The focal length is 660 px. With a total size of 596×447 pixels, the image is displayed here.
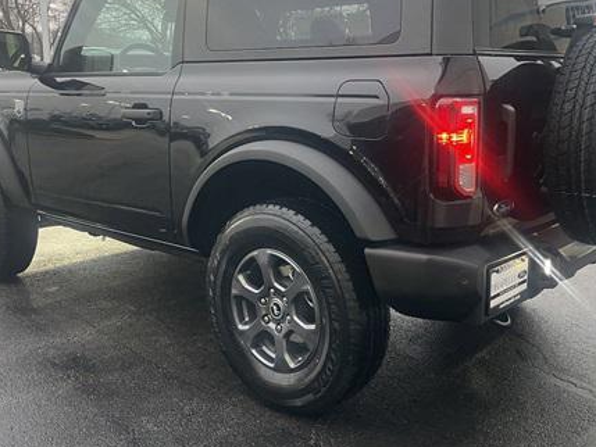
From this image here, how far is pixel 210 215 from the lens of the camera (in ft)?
10.6

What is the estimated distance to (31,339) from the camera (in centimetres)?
372

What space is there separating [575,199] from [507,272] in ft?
1.29

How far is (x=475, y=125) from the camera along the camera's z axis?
2.33m

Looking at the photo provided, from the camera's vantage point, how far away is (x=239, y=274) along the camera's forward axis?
295cm

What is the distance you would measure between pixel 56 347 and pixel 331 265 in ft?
5.92

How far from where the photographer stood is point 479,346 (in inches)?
139

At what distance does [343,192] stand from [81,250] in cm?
360

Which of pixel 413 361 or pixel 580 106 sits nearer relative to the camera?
pixel 580 106

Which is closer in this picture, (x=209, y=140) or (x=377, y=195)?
(x=377, y=195)

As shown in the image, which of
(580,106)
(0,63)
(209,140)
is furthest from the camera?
(0,63)

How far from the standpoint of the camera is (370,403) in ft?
9.71

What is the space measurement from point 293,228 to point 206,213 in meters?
0.69

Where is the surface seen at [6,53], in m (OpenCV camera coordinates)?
(-1.68, -0.98, 3.89)

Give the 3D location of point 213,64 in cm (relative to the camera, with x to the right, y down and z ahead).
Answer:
(-39, -73, 305)

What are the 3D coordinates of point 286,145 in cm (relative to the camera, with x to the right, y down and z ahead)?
(-4, -32, 267)

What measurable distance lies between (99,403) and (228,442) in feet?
2.23

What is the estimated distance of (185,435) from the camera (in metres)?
2.74

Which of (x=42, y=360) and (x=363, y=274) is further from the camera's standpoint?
(x=42, y=360)

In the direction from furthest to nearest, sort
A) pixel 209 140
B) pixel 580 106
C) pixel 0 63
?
pixel 0 63 → pixel 209 140 → pixel 580 106

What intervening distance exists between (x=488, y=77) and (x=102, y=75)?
2147 millimetres

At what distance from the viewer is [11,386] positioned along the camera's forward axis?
319 centimetres

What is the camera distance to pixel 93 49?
147 inches
